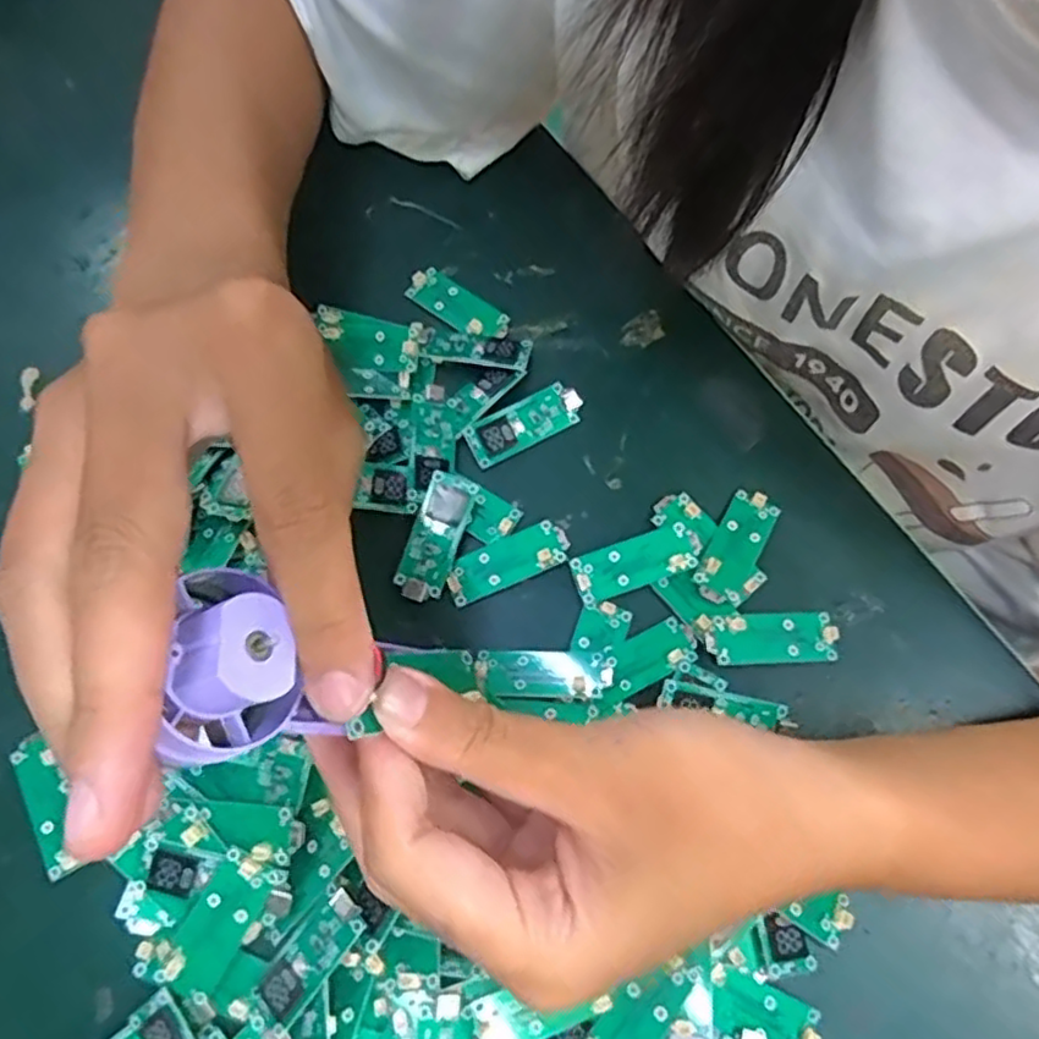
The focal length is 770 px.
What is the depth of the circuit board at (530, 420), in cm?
32.8
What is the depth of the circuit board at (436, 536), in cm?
30.5
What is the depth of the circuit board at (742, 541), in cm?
30.8
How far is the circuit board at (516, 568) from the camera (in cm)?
30.8
